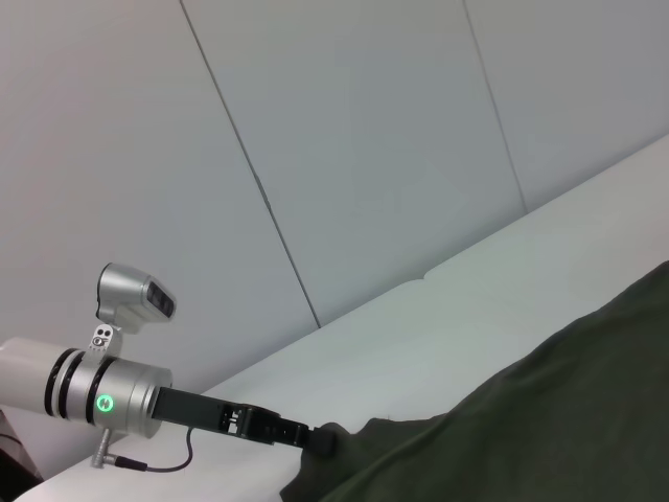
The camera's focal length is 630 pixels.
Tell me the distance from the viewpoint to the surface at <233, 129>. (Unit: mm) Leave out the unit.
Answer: 825
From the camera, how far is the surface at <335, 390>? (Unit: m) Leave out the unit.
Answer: 0.71
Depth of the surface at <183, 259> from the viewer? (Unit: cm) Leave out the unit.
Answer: 82
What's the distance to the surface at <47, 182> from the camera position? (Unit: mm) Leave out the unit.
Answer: 752
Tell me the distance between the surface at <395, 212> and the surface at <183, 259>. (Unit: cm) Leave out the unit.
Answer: 31
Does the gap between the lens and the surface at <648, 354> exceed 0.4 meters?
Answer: Yep.
